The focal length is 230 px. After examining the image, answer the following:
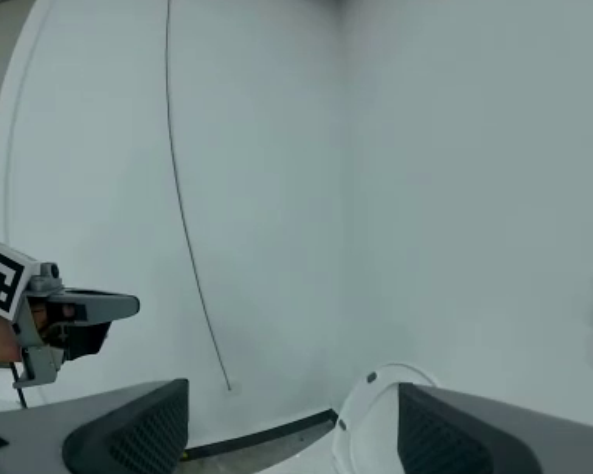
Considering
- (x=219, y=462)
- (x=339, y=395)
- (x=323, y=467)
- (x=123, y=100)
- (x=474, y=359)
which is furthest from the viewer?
(x=339, y=395)

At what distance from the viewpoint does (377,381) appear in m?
0.539

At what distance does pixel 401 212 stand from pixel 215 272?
774mm

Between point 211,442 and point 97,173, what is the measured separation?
52.05 inches

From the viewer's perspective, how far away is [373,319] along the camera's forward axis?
0.978m

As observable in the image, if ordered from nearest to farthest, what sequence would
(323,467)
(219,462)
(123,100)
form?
1. (323,467)
2. (123,100)
3. (219,462)

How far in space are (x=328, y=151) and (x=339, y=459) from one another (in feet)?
4.104

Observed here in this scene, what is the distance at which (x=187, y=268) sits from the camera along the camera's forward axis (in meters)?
0.859

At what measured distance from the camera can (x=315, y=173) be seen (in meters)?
1.110

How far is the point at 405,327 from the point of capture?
82.1 centimetres

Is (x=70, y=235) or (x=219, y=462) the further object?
(x=219, y=462)

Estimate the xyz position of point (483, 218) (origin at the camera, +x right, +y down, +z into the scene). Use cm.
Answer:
(54.5, -6.8, 59.1)

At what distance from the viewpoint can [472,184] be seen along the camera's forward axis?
62.1 centimetres

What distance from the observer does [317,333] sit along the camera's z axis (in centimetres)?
112.7

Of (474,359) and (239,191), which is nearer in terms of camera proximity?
(474,359)

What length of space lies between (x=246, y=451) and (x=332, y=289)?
0.991m

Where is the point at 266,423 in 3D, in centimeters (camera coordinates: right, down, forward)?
(-15.4, 97.9, 99.9)

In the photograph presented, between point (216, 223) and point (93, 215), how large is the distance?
476mm

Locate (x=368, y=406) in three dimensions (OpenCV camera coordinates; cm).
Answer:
(20.6, 46.0, 53.3)

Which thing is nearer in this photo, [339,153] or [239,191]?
[239,191]

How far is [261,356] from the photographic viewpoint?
0.994m

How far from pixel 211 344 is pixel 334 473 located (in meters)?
0.678

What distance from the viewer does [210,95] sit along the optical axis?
88.8 centimetres
